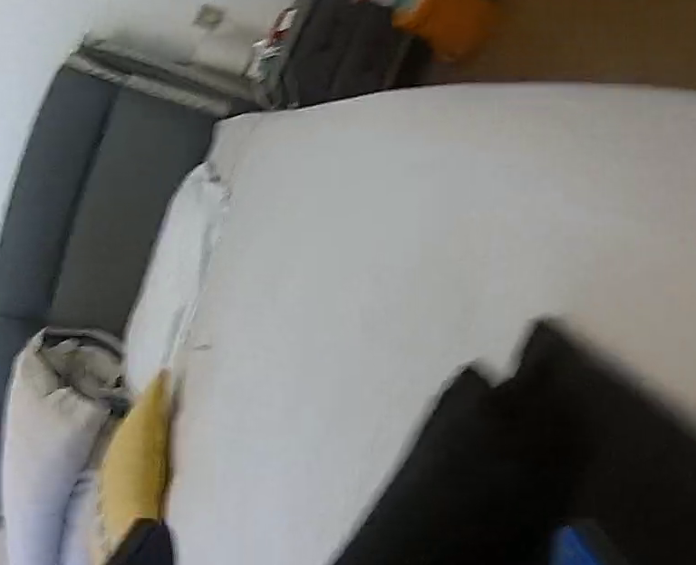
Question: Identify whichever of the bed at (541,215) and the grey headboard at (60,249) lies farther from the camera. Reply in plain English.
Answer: That's the grey headboard.

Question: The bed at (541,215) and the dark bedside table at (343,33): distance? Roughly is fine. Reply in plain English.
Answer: Approximately 154 cm.

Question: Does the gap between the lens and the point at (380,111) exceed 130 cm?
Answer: Nope

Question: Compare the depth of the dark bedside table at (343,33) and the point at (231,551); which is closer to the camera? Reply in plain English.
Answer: Should be the point at (231,551).

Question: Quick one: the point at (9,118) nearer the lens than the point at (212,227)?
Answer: Nope

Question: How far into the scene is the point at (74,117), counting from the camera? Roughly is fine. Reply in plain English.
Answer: Maybe 170 cm.

